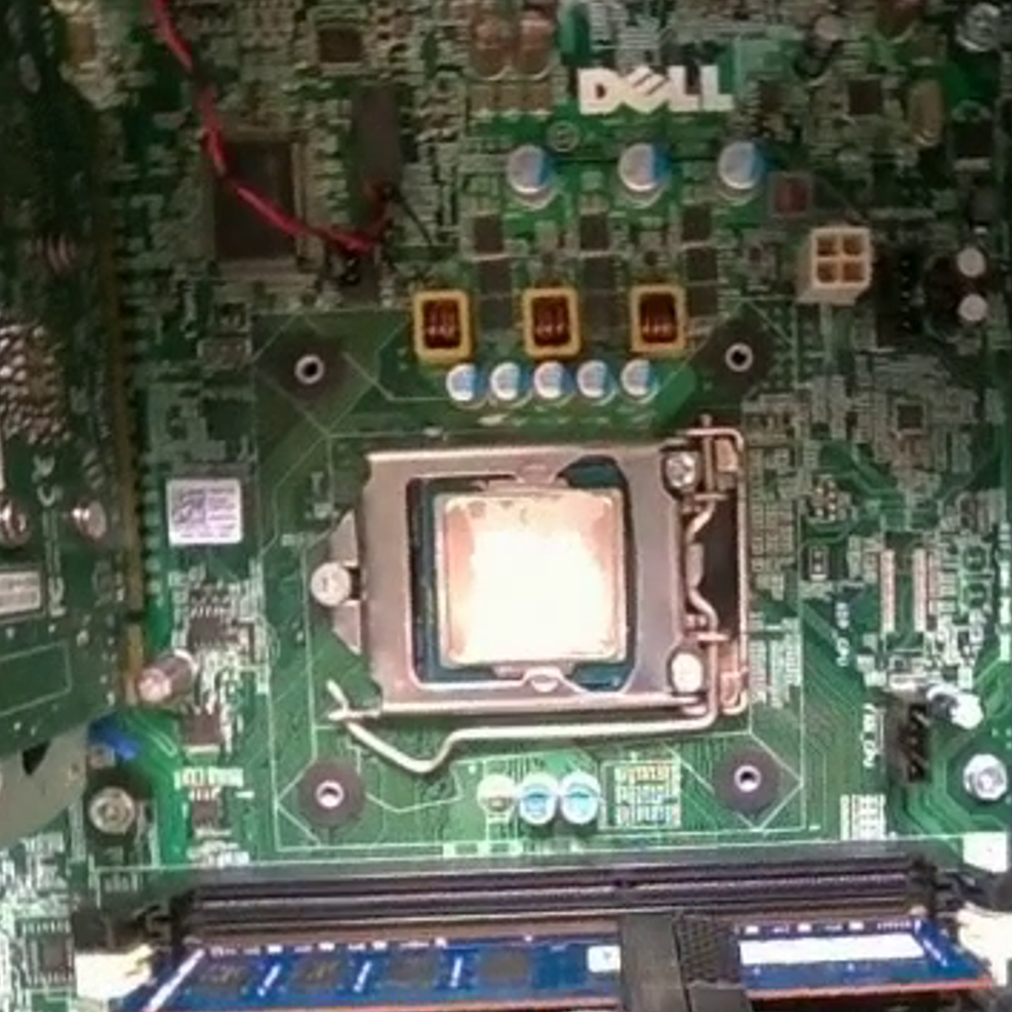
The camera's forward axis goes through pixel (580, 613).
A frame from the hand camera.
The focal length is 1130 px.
Operator: Roughly where is the CPU socket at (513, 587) relative to the camera, in inches? Use x right, y down, z forward for the axes and give x, y, z.
Robot: [-0.5, -0.2, 7.7]
